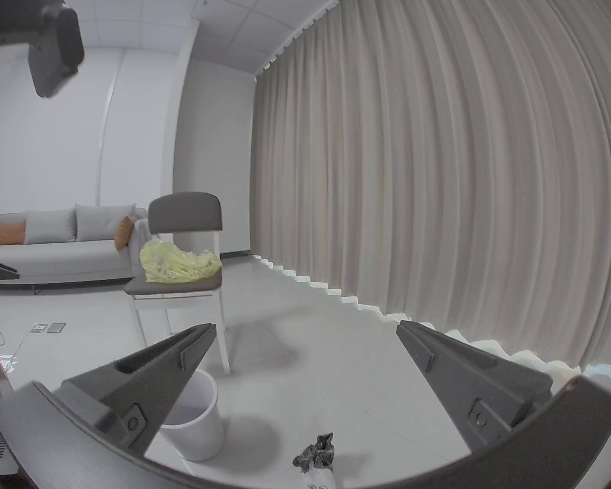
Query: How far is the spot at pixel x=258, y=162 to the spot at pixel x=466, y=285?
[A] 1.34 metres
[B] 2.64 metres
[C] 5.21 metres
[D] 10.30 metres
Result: B
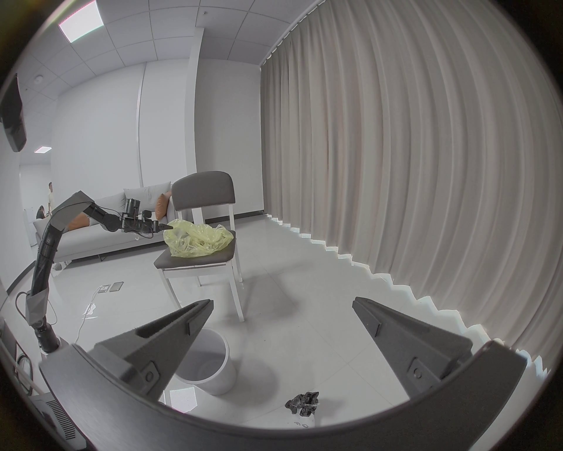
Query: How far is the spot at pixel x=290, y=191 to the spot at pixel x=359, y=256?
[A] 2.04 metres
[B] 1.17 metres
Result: B
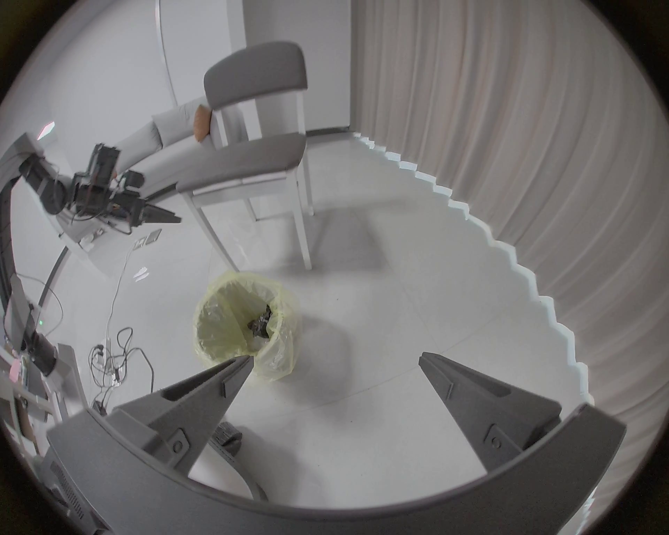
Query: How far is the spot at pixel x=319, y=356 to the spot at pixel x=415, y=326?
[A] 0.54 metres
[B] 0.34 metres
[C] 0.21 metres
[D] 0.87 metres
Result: B
